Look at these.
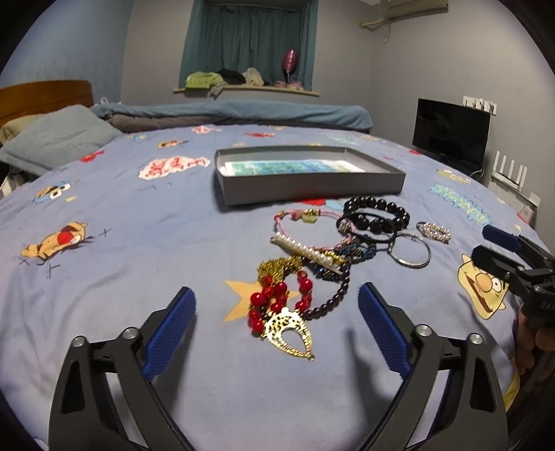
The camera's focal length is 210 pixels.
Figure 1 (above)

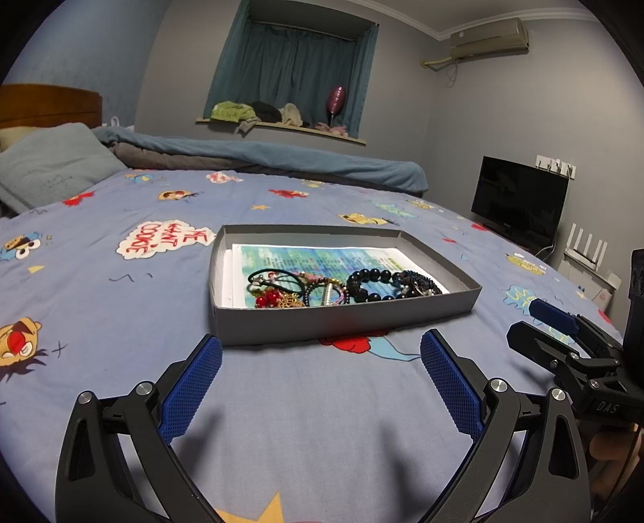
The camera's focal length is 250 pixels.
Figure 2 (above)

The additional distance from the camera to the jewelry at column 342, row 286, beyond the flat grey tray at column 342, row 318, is 3.0 inches.
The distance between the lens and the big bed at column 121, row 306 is 7.0 inches.
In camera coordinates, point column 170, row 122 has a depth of 65.7 inches.
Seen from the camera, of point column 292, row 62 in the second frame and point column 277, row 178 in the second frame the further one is point column 292, row 62 in the second frame.
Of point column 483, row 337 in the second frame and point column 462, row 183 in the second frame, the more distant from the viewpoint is point column 462, row 183 in the second frame.
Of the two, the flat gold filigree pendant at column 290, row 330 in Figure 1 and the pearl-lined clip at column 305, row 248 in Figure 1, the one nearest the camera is the flat gold filigree pendant.
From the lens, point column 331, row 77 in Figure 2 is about 91.1 inches away.
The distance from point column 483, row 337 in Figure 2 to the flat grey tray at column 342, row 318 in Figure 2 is 6.5 inches.
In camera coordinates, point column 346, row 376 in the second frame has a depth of 6.4 inches.
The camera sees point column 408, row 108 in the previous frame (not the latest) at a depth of 62.2 inches.
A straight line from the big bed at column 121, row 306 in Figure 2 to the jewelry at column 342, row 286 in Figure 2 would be 9.2 inches long.
